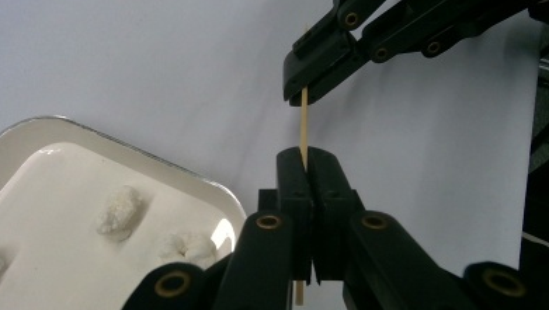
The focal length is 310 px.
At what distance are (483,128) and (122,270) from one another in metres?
0.215

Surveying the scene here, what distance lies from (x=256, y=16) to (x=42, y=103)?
153mm

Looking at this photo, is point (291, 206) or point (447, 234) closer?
point (291, 206)

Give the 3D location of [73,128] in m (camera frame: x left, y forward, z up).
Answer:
(0.110, 0.165, 0.015)

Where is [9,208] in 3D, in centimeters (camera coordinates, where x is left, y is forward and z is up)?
(14.3, 16.1, -2.9)

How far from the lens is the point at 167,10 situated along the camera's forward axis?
22.3cm

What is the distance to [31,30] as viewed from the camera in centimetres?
21.6

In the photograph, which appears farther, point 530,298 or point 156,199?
point 156,199

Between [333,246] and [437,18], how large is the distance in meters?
0.104

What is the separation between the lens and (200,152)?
0.177 m

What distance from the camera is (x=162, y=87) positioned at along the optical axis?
196 mm

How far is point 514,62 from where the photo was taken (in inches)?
7.86

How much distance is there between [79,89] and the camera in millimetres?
196

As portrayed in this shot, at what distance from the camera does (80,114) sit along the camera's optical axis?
0.618ft

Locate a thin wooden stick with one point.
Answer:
(302, 119)

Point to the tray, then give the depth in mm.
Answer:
(52,177), 168 mm

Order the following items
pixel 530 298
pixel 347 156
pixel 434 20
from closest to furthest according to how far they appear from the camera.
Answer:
pixel 530 298, pixel 434 20, pixel 347 156

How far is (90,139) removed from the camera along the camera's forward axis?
0.547 ft

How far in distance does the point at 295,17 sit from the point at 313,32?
88mm
